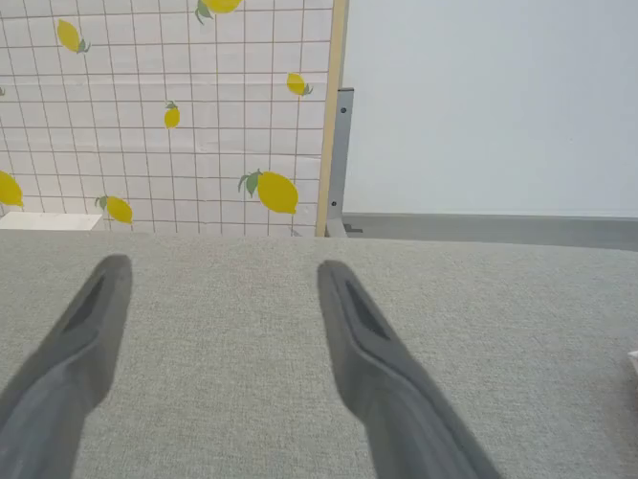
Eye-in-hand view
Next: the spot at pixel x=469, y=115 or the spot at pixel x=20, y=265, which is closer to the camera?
The spot at pixel x=20, y=265
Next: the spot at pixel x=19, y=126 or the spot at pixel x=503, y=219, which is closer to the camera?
The spot at pixel x=19, y=126
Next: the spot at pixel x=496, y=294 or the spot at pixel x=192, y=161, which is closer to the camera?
The spot at pixel x=496, y=294
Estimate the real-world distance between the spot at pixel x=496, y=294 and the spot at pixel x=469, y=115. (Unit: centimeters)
75.4 centimeters
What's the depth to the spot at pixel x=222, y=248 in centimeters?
41.1 centimeters
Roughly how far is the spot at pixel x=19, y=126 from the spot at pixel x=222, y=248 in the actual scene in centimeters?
69.0 centimeters
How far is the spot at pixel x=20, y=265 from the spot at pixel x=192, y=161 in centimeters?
56.2 centimeters
